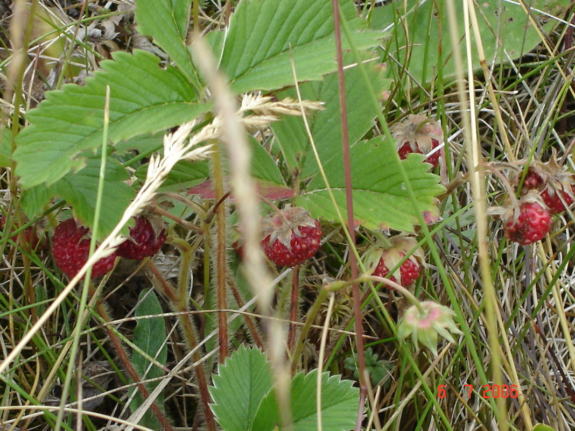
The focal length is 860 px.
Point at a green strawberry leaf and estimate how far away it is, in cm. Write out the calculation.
Pixel: (84, 114)
Endpoints: (14, 157), (183, 76)
Apparent span = √((183 − 14)² + (157 − 76)²) = 187 px
True span ≈ 3.9 cm
Distance from the camera = focal length × true span / apparent span = 860 × 3.9 / 187 = 17.9 cm
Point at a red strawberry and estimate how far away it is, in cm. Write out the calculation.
Pixel: (76, 250)
Endpoints: (54, 231), (103, 274)
Apparent span = √((103 − 54)² + (274 − 231)²) = 65 px
True span ≈ 1.4 cm
Distance from the camera = focal length × true span / apparent span = 860 × 1.4 / 65 = 18.5 cm
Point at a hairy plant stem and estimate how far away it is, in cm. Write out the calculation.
Pixel: (220, 251)
Endpoints: (217, 142), (223, 360)
Apparent span = √((223 − 217)² + (360 − 142)²) = 218 px
True span ≈ 4.9 cm
Distance from the camera = focal length × true span / apparent span = 860 × 4.9 / 218 = 19.3 cm
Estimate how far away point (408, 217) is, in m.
0.191
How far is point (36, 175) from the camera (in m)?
0.169
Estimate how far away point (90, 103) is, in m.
0.178
